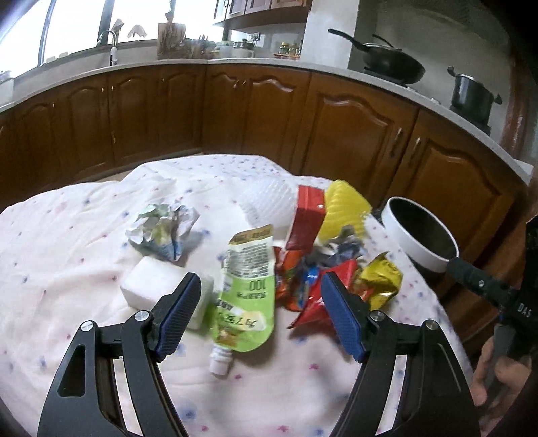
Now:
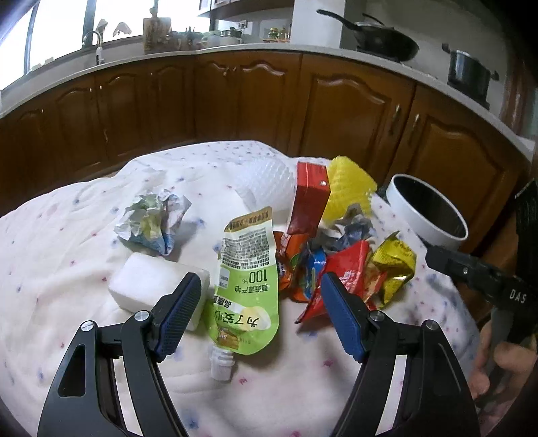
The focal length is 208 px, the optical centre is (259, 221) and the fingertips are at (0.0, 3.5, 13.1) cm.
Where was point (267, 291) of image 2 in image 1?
[265, 298]
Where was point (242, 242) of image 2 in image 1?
[245, 254]
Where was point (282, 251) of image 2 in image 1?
[280, 265]
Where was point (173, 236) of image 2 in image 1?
[182, 244]
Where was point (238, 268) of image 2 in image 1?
[240, 277]
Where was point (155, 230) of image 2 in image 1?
[165, 237]
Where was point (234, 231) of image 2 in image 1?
[238, 244]
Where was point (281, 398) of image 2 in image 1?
[272, 394]
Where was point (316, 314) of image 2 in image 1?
[308, 321]
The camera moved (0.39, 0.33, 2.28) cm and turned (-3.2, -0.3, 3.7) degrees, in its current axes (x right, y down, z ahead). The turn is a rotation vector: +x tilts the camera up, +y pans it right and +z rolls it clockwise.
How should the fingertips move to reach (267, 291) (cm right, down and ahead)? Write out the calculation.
In image 1: (265, 298)
Lens distortion: small
Corrected for the turn = (265, 298) rotated by (3.2, 0.3, -3.7) degrees = (270, 285)
Shift in y = 285 - 291 = -6 px, too small to triangulate
Depth ≈ 13.9 cm
Right of the camera ≈ 0.6 cm
Down from the camera ≈ 4.9 cm
From the fingertips = (right, down, depth) - fingertips = (0.6, 4.9, 13.9) - (0.0, 3.5, 13.1) = (0.6, 1.4, 0.8) cm
Would the fingertips close on that exact spot? maybe
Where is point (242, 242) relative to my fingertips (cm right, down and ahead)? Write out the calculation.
In image 1: (245, 254)
Lens distortion: small
Corrected for the turn = (245, 254) rotated by (3.2, 0.3, -3.7) degrees = (248, 243)
Shift in x = 248 - 242 = 6 px, too small to triangulate
Depth ≈ 17.3 cm
Right of the camera = (x - centre x) × depth / focal length = (242 - 259) × 17.3 / 208 = -1.4 cm
Down from the camera = (y - centre y) × depth / focal length = (242 - 221) × 17.3 / 208 = 1.7 cm
From the fingertips = (right, down, depth) - fingertips = (-1.4, 1.7, 17.3) - (0.0, 3.5, 13.1) = (-1.4, -1.8, 4.2) cm
Would the fingertips close on that exact spot? no
